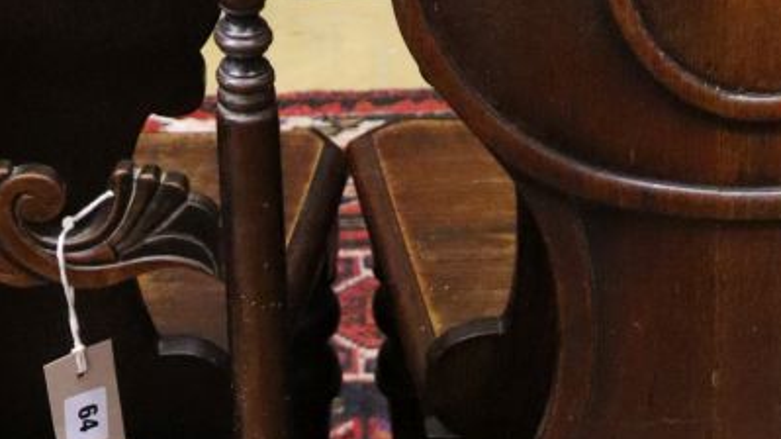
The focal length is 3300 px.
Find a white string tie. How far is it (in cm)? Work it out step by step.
Position in the image: (69, 285)
Endpoints: (79, 375), (83, 204)
Size in pixels = √((83 − 79)² + (375 − 204)²) = 171 px
Real size ≈ 7.9 cm
Distance = focal length × real size ÷ size in pixels = 3300 × 7.9 ÷ 171 = 152.5 cm
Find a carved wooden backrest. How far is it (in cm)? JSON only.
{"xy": [770, 132], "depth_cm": 143.9}
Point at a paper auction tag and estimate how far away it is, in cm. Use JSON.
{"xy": [87, 408], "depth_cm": 155.9}
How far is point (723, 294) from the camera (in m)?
1.487
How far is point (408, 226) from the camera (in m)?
1.957
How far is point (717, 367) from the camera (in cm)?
150.6
